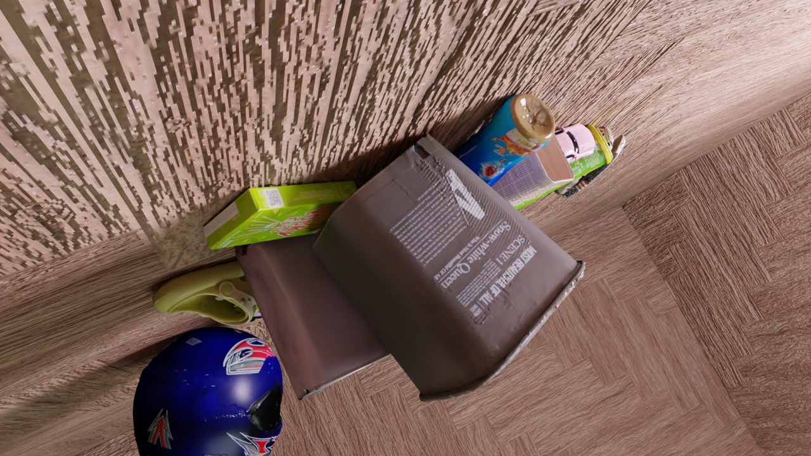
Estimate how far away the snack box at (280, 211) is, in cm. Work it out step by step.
Opposite edges: (207, 223), (344, 201)
Physical span ~ 14.7 cm
Span in pixels = sqrt((344 - 207)**2 + (223 - 201)**2) = 139 px
Focal length ~ 580 px
Distance from the camera = focal length * physical span / span in pixels = 580 * 14.7 / 139 = 61.3 cm
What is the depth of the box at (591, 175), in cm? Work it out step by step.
Opposite edges: (602, 126), (568, 197)
Physical span ~ 14.1 cm
Span in pixels = sqrt((602 - 568)**2 + (197 - 126)**2) = 79 px
Distance from the camera = focal length * physical span / span in pixels = 580 * 14.1 / 79 = 103.5 cm
